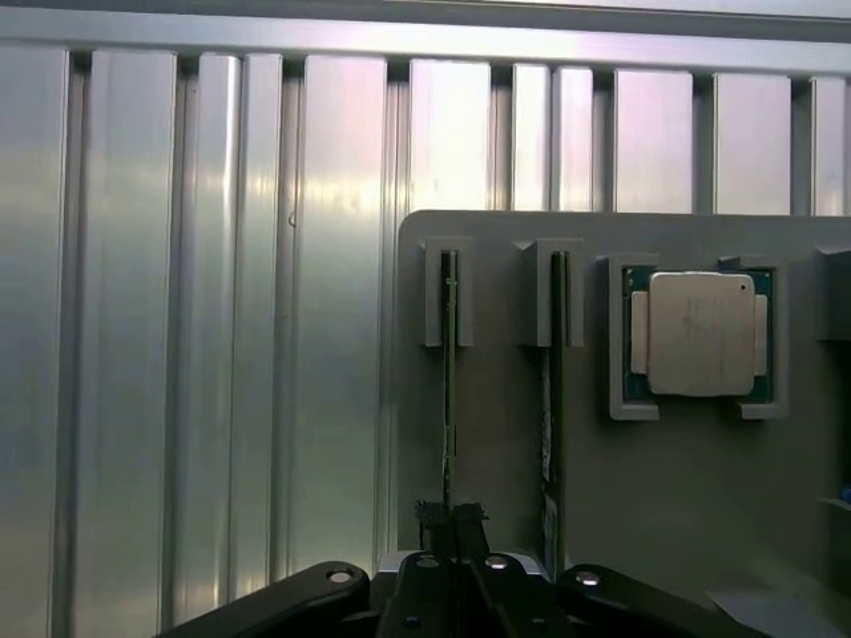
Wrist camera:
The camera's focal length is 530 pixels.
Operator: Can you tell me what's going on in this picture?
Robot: A black gripper is reaching toward a thin upright board held in a grey fixture, with a second board and a silver computer chip beside it, all on a ridged metal surface.
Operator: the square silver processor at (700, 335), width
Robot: around 38 mm
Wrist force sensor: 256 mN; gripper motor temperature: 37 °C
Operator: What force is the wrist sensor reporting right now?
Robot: 256 mN
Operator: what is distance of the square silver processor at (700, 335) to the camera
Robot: around 180 mm
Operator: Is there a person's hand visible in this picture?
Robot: No, there is no human hand in view.
